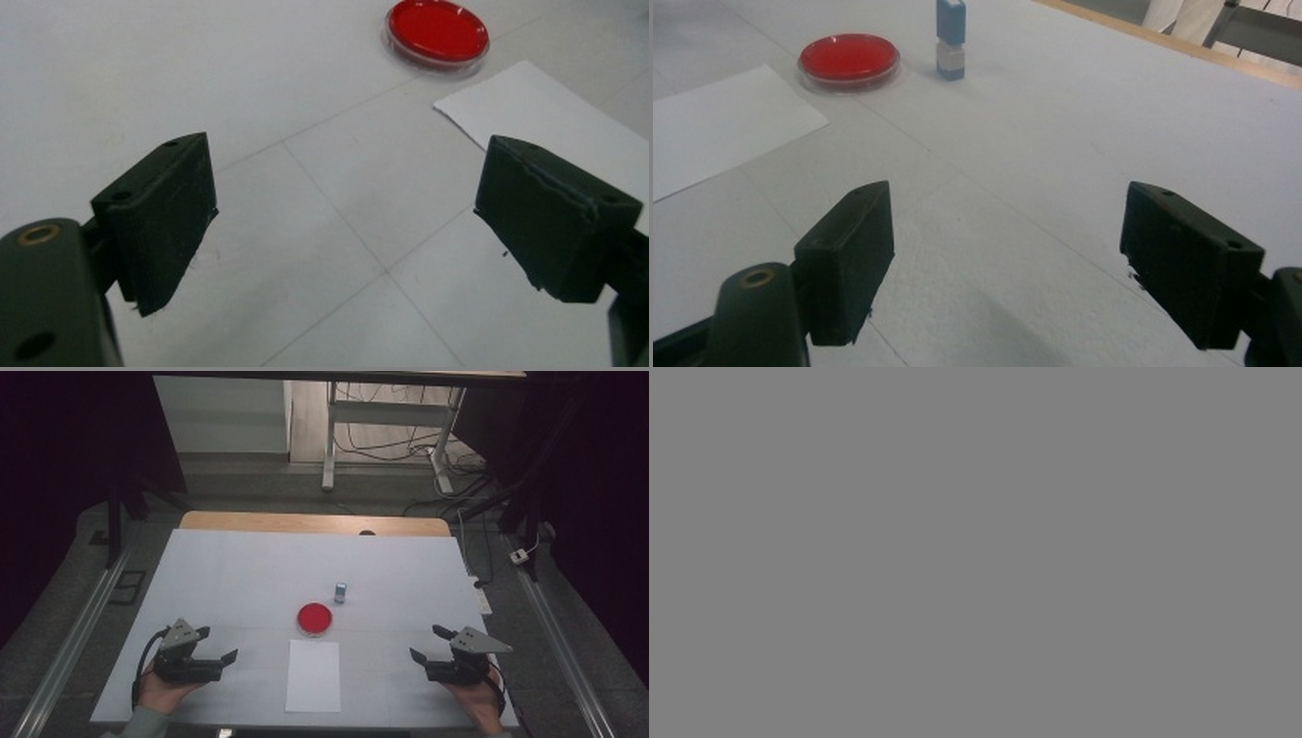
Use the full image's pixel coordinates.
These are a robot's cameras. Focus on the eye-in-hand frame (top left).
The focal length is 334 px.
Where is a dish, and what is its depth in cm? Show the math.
Location: (436, 31)
Edges: (387, 35), (487, 35)
Size in pixels = 487 − 387 = 100 px
True size ≈ 7.8 cm
Distance from the camera = focal length × true size ÷ size in pixels = 334 × 7.8 ÷ 100 = 26.1 cm
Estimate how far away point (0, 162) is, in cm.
16.6
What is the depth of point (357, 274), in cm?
15.6
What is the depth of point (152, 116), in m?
0.192
